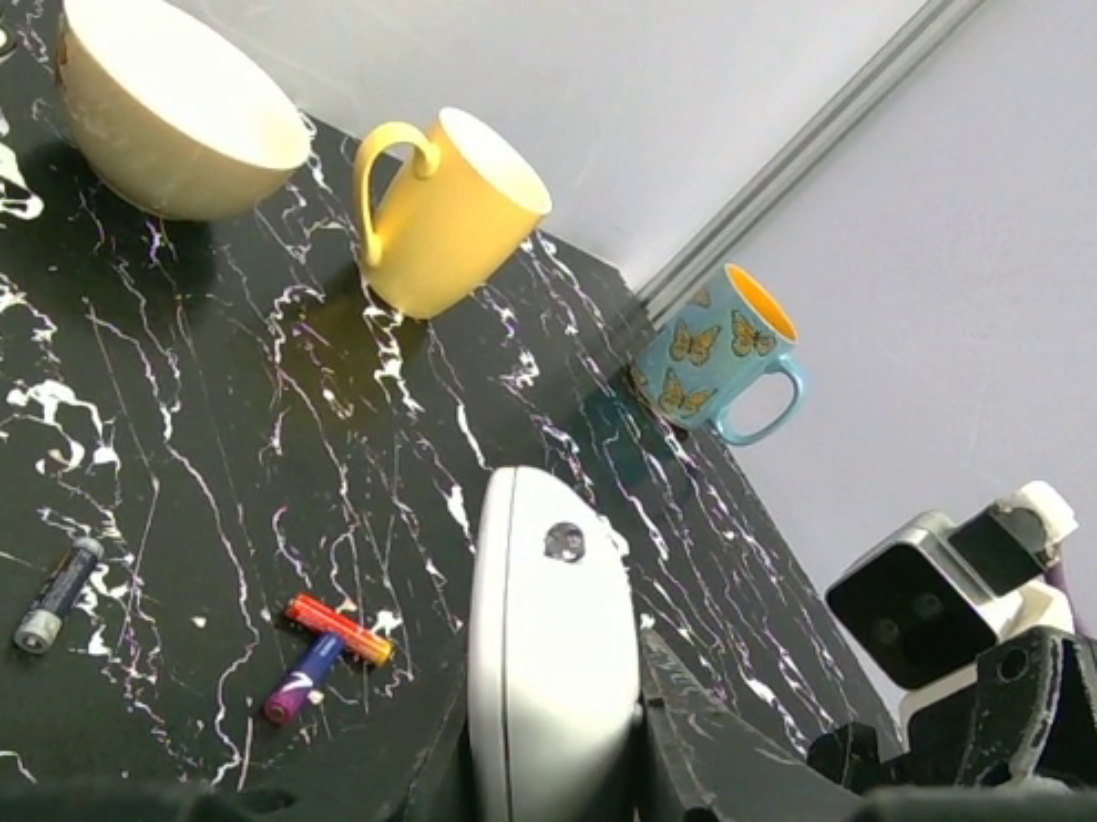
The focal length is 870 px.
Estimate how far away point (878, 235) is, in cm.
77.7
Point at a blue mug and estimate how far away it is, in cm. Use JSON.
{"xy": [732, 335], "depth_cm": 66.6}
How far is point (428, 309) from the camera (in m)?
0.532
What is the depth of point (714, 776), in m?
0.084
